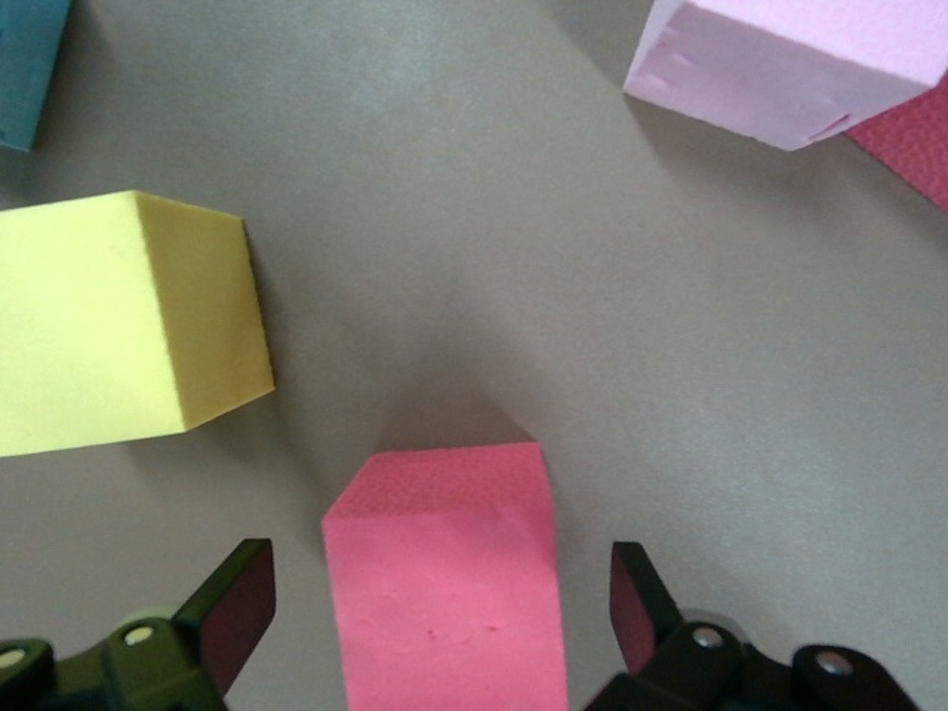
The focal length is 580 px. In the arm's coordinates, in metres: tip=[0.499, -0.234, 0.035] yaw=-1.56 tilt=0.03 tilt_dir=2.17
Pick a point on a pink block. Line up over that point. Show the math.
Pink block: pixel (439, 533)
Spot straight below the gripper: (442, 578)
Offset right in the picture ≈ 0.001 m
Offset up in the picture ≈ 0.021 m
Picture right, in the arm's axes = (cos(yaw), sin(yaw)) = (cos(-1.56), sin(-1.56)) = (0.011, -1.000)
Picture up, in the arm's axes = (-sin(yaw), cos(yaw)) = (1.000, 0.011)
Move = offset right × picture right + offset up × picture up = 0.001 × (0.011, -1.000) + 0.021 × (1.000, 0.011) = (0.021, -0.001) m
Goal = tip + move = (0.499, -0.234) + (0.021, -0.001) = (0.520, -0.235) m
Length of the move = √(0.021² + (-0.001)²) = 0.021 m
Lined up to begin with (within 0.02 m)? 0.021 ≥ 0.02, so no
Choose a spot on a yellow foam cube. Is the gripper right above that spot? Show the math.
Yellow foam cube: pixel (134, 339)
Spot straight below the gripper: (442, 578)
Offset right in the picture ≈ -0.071 m
Offset up in the picture ≈ 0.072 m
Picture right, in the arm's axes = (cos(yaw), sin(yaw)) = (cos(-1.56), sin(-1.56)) = (0.011, -1.000)
Picture up, in the arm's axes = (-sin(yaw), cos(yaw)) = (1.000, 0.011)
Move = offset right × picture right + offset up × picture up = -0.071 × (0.011, -1.000) + 0.072 × (1.000, 0.011) = (0.071, 0.072) m
Goal = tip + move = (0.499, -0.234) + (0.071, 0.072) = (0.570, -0.162) m
Length of the move = √(0.071² + 0.072²) = 0.101 m
Lined up (within 0.02 m)? 0.101 ≥ 0.02, so no
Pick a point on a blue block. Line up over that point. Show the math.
Blue block: pixel (34, 36)
Spot straight below the gripper: (442, 578)
Offset right in the picture ≈ -0.128 m
Offset up in the picture ≈ 0.166 m
Picture right, in the arm's axes = (cos(yaw), sin(yaw)) = (cos(-1.56), sin(-1.56)) = (0.011, -1.000)
Picture up, in the arm's axes = (-sin(yaw), cos(yaw)) = (1.000, 0.011)
Move = offset right × picture right + offset up × picture up = -0.128 × (0.011, -1.000) + 0.166 × (1.000, 0.011) = (0.165, 0.130) m
Goal = tip + move = (0.499, -0.234) + (0.165, 0.130) = (0.664, -0.104) m
Length of the move = √(0.165² + 0.130²) = 0.210 m
Lined up to begin with (within 0.02 m)? 0.210 ≥ 0.02, so no
